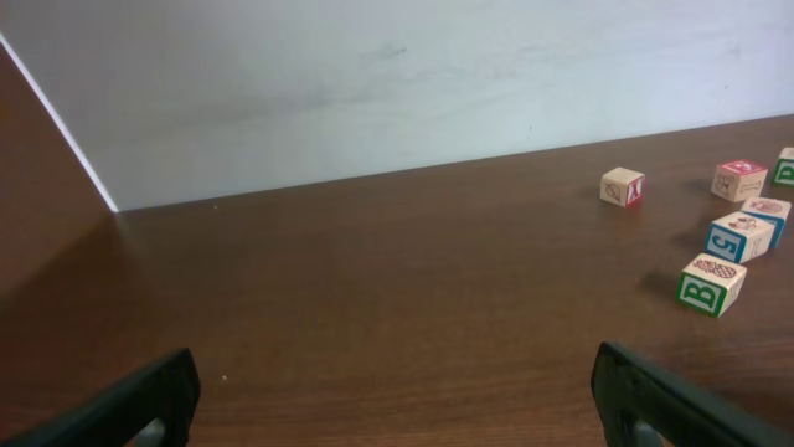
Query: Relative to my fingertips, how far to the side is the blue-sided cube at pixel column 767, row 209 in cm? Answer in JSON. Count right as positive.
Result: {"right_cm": 31.7}
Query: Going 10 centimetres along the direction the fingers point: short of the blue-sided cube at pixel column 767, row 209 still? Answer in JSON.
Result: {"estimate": true}
